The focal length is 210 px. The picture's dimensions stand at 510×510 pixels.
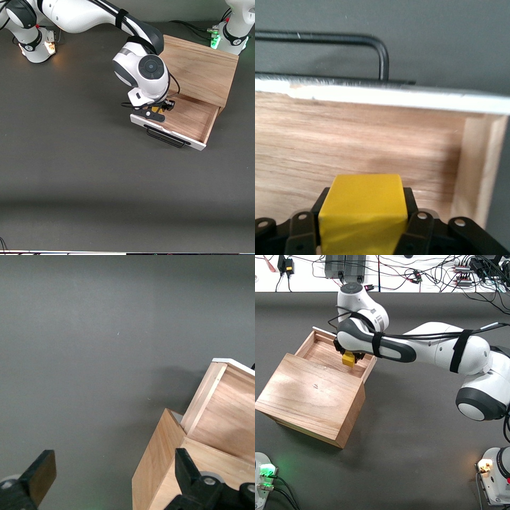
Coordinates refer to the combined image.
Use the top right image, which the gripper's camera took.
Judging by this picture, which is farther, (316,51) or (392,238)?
(316,51)

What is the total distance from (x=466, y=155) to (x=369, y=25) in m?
0.208

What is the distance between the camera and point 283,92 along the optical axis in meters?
0.137

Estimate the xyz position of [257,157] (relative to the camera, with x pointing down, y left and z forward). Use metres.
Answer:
(0.031, 0.127, 0.204)

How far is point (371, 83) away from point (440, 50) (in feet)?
0.598

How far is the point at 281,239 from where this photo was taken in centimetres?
10.3

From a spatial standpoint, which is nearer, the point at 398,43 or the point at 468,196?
the point at 468,196

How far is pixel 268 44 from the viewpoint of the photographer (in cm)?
28.4

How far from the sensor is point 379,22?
0.894ft

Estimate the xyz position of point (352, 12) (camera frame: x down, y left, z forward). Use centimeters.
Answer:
(-15.2, 4.0, 27.0)

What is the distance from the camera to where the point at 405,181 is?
208mm

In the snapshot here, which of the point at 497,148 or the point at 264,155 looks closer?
the point at 497,148

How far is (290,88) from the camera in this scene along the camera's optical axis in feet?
0.391

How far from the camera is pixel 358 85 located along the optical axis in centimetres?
12.3

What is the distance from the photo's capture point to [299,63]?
0.291 metres

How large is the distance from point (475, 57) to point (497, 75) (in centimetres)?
4.0

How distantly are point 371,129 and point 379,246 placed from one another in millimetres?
103

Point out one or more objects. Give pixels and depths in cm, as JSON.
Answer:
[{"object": "block", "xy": [363, 215], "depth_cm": 11.1}]
